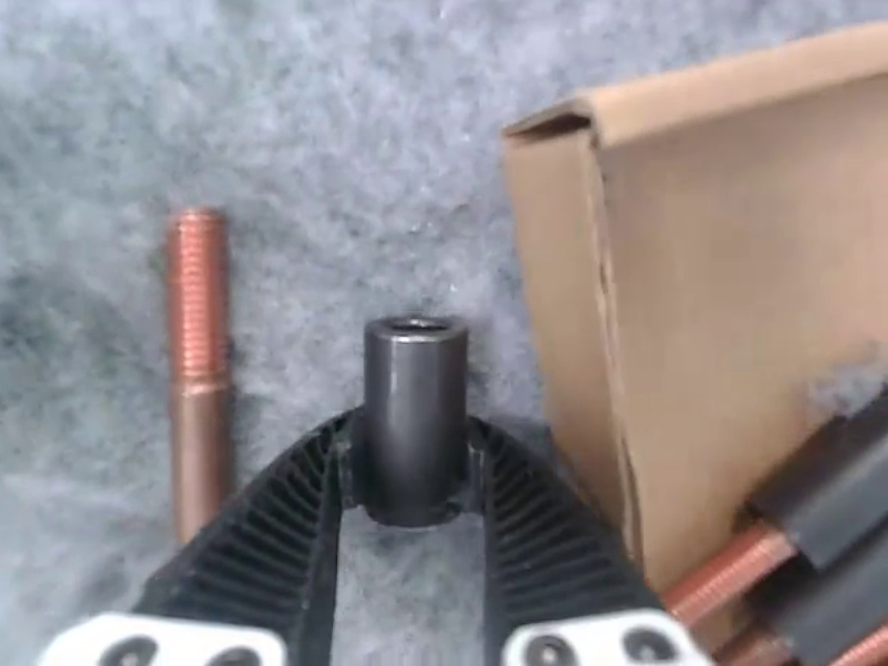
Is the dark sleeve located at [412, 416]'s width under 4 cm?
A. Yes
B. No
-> A. Yes
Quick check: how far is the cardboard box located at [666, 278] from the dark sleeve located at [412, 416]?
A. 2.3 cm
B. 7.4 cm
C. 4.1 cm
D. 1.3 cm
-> B. 7.4 cm
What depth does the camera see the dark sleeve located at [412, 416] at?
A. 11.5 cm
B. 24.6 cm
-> A. 11.5 cm
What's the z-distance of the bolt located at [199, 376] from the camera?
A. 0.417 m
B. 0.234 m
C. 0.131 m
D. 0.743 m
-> C. 0.131 m
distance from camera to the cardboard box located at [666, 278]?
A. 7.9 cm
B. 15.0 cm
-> B. 15.0 cm
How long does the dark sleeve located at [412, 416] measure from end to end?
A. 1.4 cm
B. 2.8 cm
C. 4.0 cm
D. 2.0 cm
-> C. 4.0 cm
